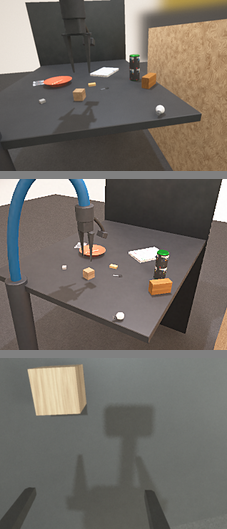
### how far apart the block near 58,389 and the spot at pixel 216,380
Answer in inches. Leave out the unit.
5.7

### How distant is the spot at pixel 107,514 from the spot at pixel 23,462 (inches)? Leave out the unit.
4.6

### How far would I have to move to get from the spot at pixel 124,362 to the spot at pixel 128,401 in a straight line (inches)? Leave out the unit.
1.4

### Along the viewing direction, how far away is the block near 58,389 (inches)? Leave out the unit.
6.4

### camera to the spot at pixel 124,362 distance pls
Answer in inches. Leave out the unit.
7.4

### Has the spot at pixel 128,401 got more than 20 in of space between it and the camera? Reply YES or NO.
NO.

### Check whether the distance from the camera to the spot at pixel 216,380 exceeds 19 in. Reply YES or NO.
NO.

